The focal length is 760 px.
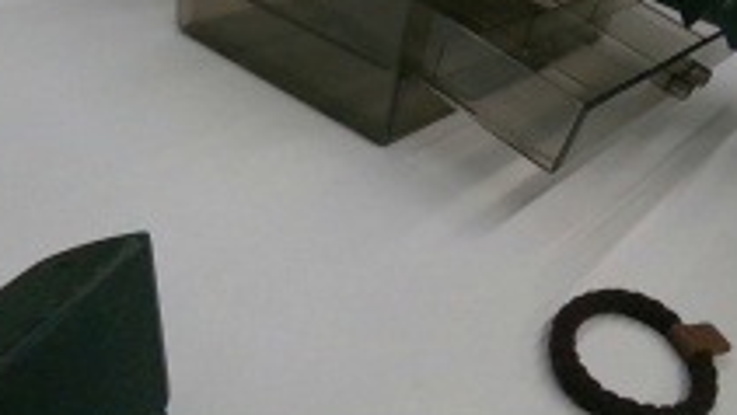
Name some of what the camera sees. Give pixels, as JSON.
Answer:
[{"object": "ring", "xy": [633, 360]}]

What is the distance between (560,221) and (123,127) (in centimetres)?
17.8

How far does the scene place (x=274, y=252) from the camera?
10.40 inches

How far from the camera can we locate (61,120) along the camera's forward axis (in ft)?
1.011

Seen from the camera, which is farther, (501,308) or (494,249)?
(494,249)

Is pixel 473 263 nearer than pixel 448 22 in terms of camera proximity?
Yes

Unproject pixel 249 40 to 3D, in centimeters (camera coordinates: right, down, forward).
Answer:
(-5.3, -7.7, 35.7)

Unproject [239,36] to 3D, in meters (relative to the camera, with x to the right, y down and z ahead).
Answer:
(-0.058, -0.079, 0.360)

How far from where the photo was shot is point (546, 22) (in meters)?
0.393

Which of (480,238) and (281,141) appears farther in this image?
(281,141)

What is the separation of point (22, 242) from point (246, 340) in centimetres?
7.9

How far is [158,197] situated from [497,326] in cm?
12.7

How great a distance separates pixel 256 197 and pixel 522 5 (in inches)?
6.56

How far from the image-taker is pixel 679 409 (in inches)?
8.77

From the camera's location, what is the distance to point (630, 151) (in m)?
0.365

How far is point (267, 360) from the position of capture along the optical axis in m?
0.225

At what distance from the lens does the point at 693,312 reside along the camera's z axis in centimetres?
27.2

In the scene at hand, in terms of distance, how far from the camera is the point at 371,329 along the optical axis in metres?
0.242
